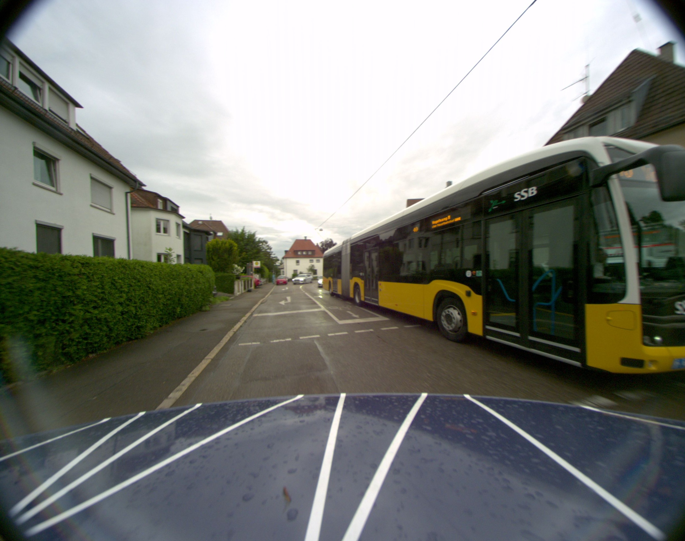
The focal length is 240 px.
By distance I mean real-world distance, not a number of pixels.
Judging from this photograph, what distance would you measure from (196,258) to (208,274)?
2363cm

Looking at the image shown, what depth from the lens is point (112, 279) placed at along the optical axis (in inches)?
200

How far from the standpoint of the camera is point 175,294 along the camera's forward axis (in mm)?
7582

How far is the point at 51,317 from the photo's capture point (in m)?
3.80

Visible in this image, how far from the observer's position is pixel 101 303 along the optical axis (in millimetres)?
4718

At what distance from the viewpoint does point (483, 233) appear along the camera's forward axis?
414cm

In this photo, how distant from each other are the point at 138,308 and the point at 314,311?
19.8 feet

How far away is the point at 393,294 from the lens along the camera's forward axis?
7.14 m

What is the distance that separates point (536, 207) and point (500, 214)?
602mm

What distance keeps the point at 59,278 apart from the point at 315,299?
11878mm

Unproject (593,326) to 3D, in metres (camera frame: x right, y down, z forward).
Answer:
(2.85, 0.61, 2.74)

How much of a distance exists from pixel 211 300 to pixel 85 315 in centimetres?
845

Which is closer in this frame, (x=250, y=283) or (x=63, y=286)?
(x=63, y=286)

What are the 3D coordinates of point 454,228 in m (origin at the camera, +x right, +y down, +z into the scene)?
(2.16, -0.87, 4.68)

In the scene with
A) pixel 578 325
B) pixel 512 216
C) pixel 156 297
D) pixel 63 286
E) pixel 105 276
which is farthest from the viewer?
pixel 156 297

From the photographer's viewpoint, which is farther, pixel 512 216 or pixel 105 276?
pixel 105 276

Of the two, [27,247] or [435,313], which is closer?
[435,313]

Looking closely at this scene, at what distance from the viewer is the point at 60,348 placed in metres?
4.02

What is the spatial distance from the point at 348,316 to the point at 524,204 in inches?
266

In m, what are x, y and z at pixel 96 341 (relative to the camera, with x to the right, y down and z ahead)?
(-4.80, 1.33, 4.67)

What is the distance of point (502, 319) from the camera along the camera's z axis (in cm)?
373

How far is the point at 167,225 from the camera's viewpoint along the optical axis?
80.6 feet

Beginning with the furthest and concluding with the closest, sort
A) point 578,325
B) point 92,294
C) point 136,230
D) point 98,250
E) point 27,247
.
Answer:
point 136,230 > point 98,250 > point 27,247 > point 92,294 > point 578,325
